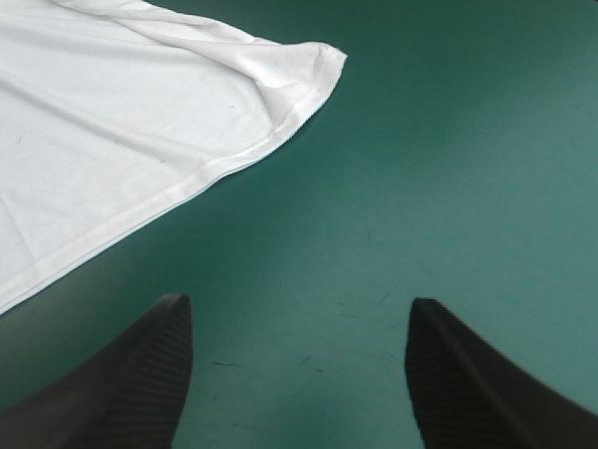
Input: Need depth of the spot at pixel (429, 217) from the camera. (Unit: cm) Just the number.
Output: 44.2
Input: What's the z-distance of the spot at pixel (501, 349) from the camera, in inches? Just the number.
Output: 16.0
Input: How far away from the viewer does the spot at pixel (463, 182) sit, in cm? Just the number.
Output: 45.3
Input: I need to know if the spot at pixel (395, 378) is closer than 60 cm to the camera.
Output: Yep.
